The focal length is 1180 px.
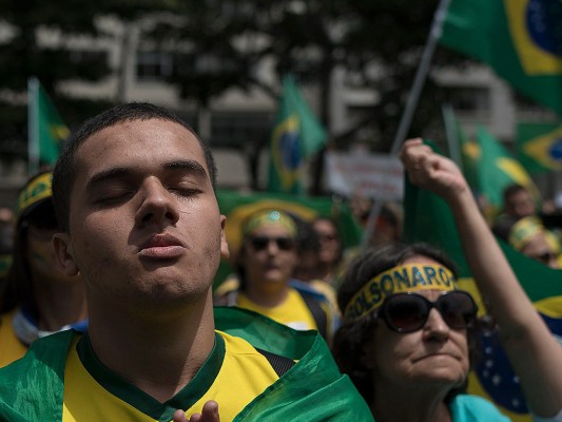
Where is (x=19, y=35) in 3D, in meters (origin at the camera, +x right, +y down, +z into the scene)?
(-6.93, -4.68, 31.00)

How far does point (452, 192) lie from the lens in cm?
336

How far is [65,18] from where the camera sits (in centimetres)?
2963

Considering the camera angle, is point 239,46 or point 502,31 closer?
point 502,31

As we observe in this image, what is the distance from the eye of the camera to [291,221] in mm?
7325

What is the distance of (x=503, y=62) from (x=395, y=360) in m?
4.30

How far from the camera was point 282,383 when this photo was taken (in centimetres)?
237

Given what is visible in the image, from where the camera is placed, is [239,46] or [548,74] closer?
[548,74]

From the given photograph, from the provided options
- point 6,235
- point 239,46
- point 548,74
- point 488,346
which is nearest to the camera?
point 488,346

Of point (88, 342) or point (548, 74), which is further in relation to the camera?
point (548, 74)

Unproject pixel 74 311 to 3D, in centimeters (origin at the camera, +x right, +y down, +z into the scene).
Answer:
(-74, 36, 419)

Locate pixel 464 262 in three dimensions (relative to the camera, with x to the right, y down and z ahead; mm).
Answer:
(669, 189, 4435)

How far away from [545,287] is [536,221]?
13.0ft

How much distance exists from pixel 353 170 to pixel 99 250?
965 cm

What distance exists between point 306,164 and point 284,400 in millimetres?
11451

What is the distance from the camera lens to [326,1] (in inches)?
1324

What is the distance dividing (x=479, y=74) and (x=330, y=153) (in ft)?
120

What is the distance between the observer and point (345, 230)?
37.3ft

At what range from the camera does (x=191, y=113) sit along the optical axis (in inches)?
1737

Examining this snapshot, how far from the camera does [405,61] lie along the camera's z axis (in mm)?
36972

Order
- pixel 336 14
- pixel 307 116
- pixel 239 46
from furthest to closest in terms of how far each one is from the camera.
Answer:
pixel 239 46 > pixel 336 14 > pixel 307 116

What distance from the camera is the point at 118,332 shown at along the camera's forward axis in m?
2.33

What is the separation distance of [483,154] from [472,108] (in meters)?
34.1
